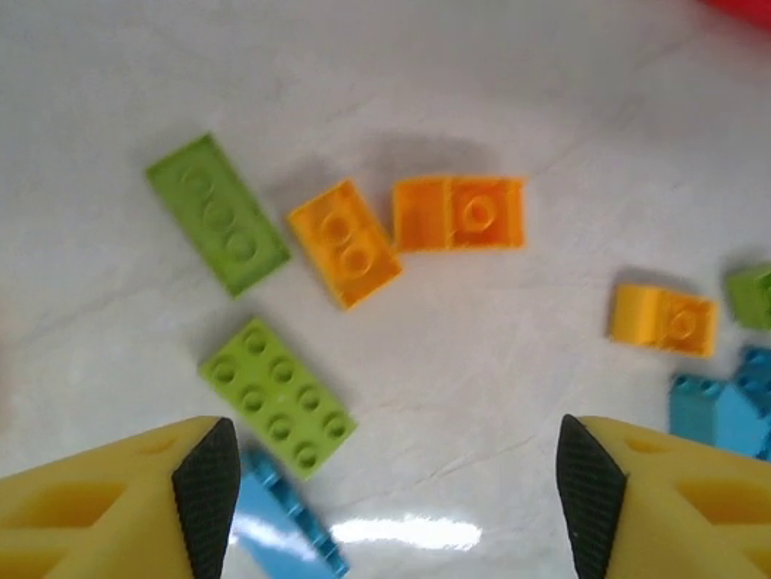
<question>Is the small blue brick @ (709, 412) still farther away than 0.08 metres along the line the tool tip is pointing?</question>
<answer>Yes.</answer>
<question>Looking at the gripper, is the green brick @ (196, 184) off to its left or its right?</question>
<answer>Left.</answer>
<question>How far do the fingertips need to slide left or right to match up with the small blue brick @ (709, 412)? In m, please.</question>
<answer>0.162 metres to the right.</answer>
<question>Would the green brick @ (196, 184) remain out ahead of the end effector after it moves 0.07 metres forward?</question>
<answer>Yes.</answer>
